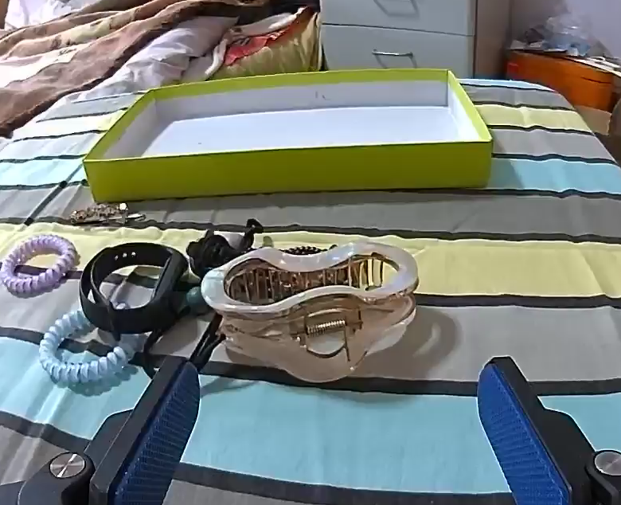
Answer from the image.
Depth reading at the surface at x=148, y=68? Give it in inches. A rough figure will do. 32in
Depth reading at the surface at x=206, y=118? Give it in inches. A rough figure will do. 17in
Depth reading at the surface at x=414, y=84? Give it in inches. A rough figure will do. 16in
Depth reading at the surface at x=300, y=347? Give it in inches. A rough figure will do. 8in
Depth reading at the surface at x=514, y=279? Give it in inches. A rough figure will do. 9in
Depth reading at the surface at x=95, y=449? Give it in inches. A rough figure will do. 3in
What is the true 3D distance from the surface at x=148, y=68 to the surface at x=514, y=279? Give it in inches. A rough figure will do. 31in
